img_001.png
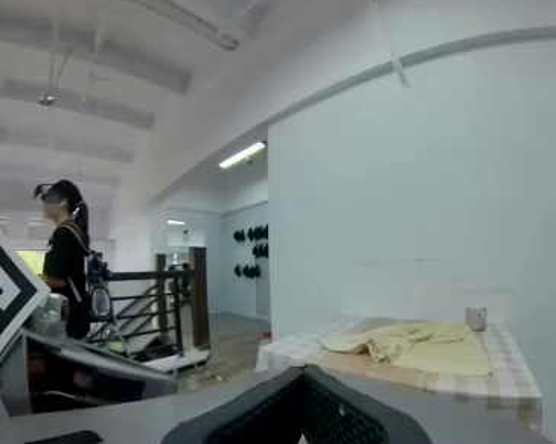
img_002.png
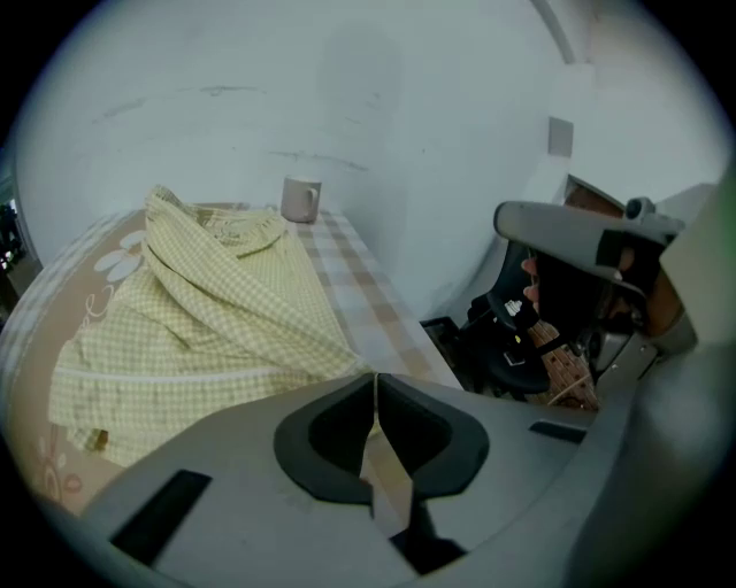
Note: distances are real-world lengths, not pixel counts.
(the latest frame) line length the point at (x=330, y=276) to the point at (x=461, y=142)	0.66 m
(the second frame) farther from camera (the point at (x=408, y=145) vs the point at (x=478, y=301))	The point at (x=478, y=301)
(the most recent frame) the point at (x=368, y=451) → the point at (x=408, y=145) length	0.65 m
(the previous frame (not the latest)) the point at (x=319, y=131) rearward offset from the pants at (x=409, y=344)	0.84 m
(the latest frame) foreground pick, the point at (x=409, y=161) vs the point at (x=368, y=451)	The point at (x=368, y=451)
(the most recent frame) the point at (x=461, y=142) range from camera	0.45 m
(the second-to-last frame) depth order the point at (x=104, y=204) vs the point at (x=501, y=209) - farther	The point at (x=104, y=204)
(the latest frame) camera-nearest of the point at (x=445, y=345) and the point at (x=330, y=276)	The point at (x=330, y=276)
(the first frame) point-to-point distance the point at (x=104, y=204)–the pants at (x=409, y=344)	6.38 m
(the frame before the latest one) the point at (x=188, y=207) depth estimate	4.76 m
